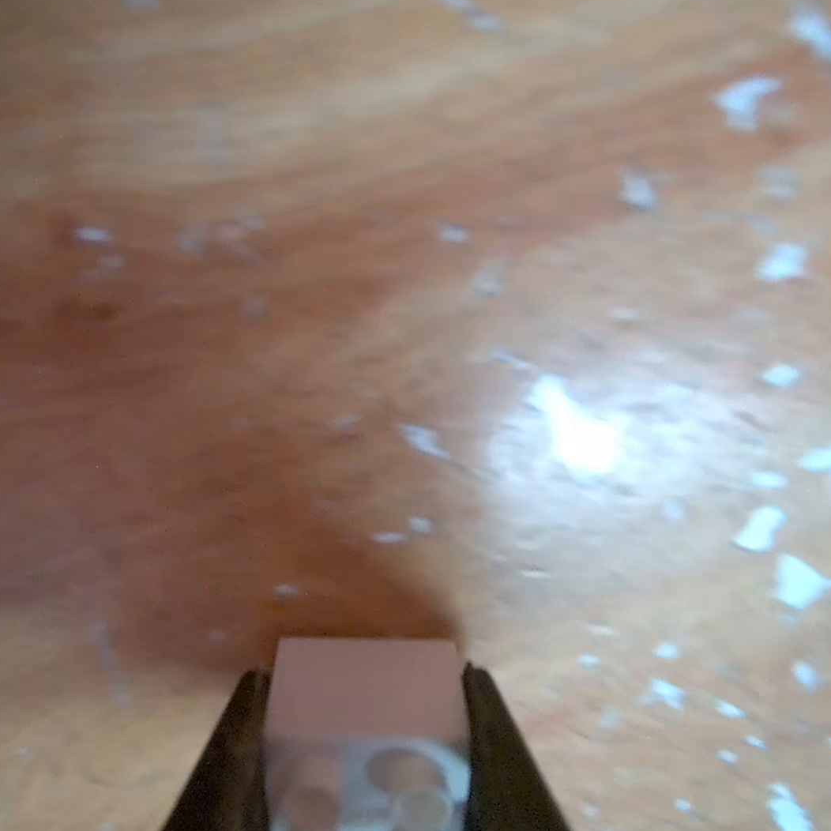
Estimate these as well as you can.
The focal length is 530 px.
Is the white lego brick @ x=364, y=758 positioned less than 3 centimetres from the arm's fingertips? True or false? true
